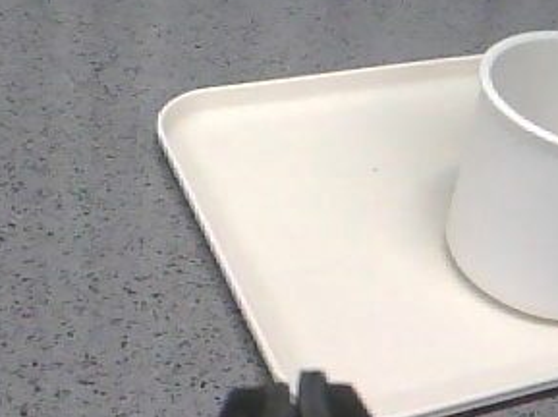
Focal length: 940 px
From the lens, the point at <132, 120> is about 46.7 cm away.
The point at <514, 334> sits 36.9 cm from the camera.
Between the point at <514, 334> and the point at <441, 389>, the distance is 4.5 cm.
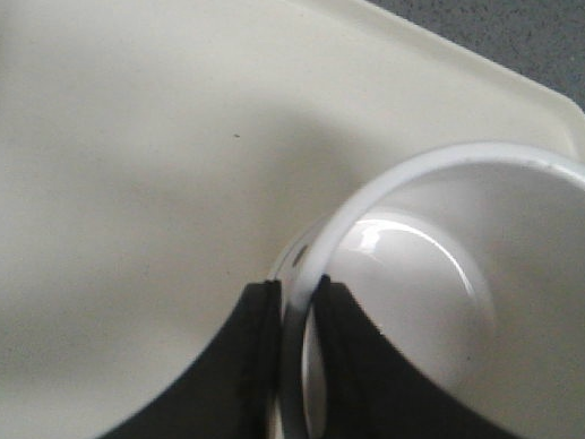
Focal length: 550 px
From the lens, the point at <99, 66> is about 18.8 cm away.
The point at <499, 72> sits 27.0 cm from the camera.
Between the point at <427, 311> and the point at <99, 66>, the distance is 13.8 cm.
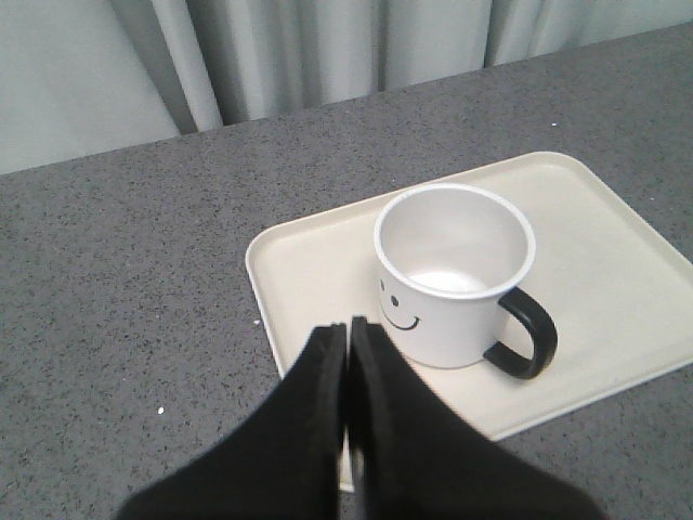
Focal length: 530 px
From the lens, the point at <441, 293> is about 28.0 cm away.
The point at <646, 78> sits 58.7 cm from the camera.
Between the point at <595, 429> and the point at <646, 78>, the distance is 43.4 cm.
